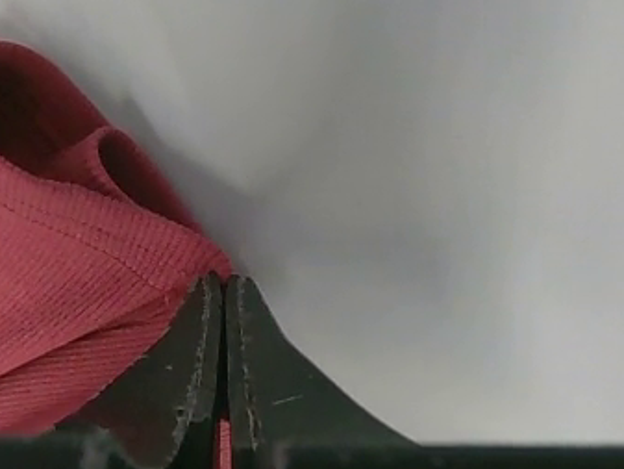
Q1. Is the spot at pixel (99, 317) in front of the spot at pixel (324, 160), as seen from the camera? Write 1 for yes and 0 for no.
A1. 0

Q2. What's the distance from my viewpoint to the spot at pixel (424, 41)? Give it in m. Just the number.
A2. 0.129

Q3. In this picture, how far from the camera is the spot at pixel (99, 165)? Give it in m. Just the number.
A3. 0.153

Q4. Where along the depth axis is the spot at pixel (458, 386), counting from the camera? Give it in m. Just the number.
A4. 0.153

